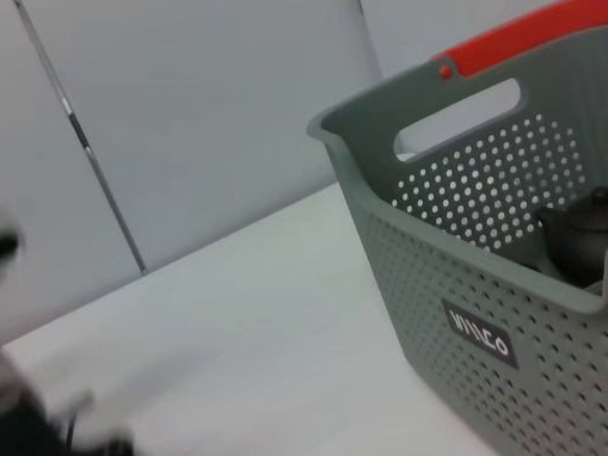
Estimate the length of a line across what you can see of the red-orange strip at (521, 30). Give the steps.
Actual size ≈ 2.4 cm
Opposite edges: (517, 18), (528, 48)
Apparent size = √((528 - 517)² + (48 - 18)²) = 32 px
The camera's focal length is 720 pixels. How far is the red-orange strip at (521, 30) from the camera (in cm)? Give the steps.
Depth = focal length × actual size / apparent size = 720 × 2.4 / 32 = 54.0 cm
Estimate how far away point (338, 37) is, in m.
0.87
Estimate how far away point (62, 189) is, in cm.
82.5
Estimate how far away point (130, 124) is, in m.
0.83
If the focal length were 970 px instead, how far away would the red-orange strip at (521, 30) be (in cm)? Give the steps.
Depth = focal length × actual size / apparent size = 970 × 2.4 / 32 = 72.8 cm
